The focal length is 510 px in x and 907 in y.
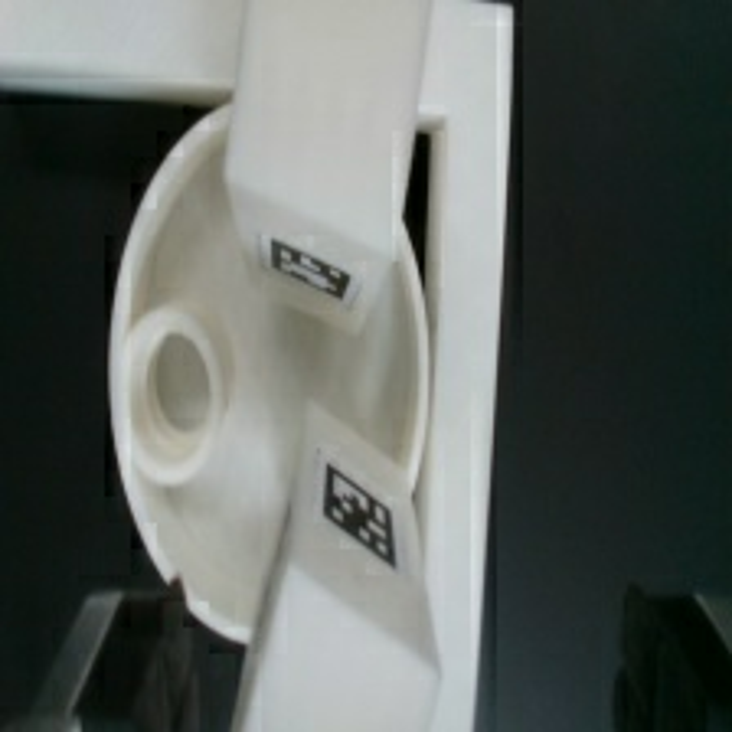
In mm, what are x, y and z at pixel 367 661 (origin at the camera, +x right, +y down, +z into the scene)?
(-1, 33, 101)

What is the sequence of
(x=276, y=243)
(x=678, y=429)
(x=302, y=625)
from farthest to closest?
1. (x=678, y=429)
2. (x=276, y=243)
3. (x=302, y=625)

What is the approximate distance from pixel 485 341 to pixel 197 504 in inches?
4.21

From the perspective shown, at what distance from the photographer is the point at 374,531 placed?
0.131 m

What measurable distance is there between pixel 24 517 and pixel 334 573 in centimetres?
14.6

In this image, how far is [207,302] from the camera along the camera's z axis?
18.3cm

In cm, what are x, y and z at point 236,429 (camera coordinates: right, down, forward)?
(-4.9, 1.4, 18.7)

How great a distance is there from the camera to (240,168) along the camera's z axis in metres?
0.101

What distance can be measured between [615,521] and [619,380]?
0.032 m

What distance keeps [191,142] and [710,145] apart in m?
0.190

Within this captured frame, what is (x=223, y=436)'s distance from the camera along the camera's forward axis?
18.7 centimetres

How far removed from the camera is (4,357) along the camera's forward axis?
186 mm

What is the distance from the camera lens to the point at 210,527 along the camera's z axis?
0.188 m

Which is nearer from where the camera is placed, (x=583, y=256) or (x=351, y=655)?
(x=351, y=655)

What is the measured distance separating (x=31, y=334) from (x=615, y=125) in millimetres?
219

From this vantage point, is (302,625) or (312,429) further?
(312,429)

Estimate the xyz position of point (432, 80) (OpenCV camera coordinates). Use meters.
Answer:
(0.019, -0.049, 0.162)

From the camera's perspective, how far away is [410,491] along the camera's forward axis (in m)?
0.162

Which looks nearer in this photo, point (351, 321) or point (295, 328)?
point (351, 321)

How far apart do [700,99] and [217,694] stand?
0.227 meters

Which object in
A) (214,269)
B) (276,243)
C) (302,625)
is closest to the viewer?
(302,625)

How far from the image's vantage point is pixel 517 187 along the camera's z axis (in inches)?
7.68

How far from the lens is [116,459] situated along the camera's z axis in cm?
19.2
